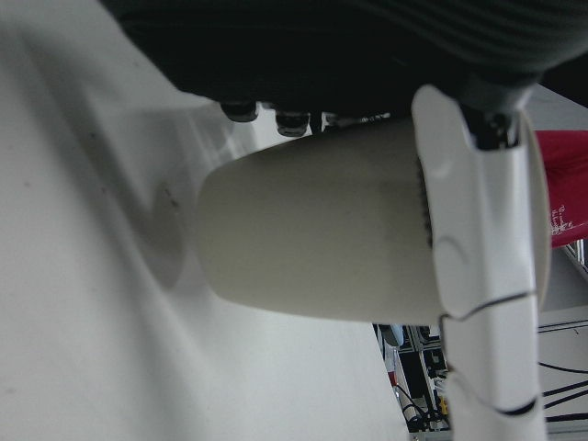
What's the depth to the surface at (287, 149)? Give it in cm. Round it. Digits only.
13
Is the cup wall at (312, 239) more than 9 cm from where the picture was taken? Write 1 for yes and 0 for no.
1
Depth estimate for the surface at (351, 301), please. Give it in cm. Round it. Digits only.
12
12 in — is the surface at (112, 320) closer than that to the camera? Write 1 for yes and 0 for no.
1
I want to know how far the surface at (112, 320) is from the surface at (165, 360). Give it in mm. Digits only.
30
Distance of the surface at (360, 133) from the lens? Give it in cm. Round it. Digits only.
12
